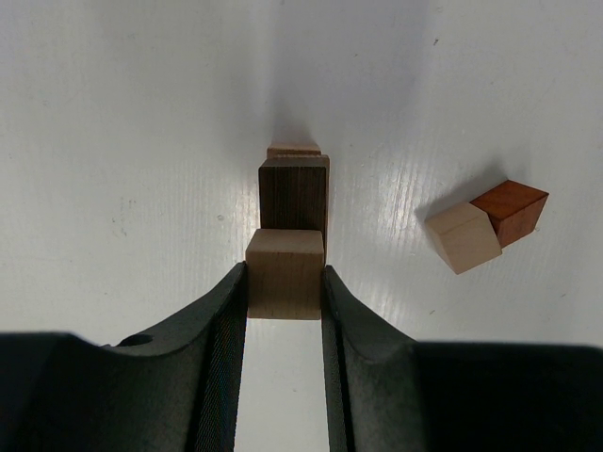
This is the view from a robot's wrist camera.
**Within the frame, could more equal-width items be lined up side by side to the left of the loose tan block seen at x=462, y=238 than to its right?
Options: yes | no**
yes

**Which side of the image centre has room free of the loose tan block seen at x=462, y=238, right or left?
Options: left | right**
left

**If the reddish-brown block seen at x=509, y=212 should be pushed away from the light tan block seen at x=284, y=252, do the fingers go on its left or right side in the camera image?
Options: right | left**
left

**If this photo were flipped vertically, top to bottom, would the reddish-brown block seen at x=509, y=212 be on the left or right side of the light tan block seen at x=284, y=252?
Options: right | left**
right

